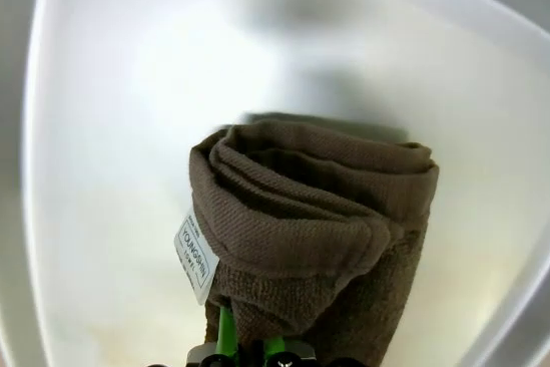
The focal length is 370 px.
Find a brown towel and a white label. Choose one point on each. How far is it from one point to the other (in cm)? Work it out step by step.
Brown towel: at (313, 212), depth ≈ 10.8 cm
White label: at (199, 262), depth ≈ 12.8 cm
Gap across the image ≈ 4.0 cm
Depth gap = 12.8 − 10.8 = 2.0 cm
Straight-line distance = √(gap across the image² + depth gap²) = √(4.0² + 2.0²) = 4.5 cm
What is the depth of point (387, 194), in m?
0.111
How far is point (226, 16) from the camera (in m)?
0.114
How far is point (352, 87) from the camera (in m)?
0.121
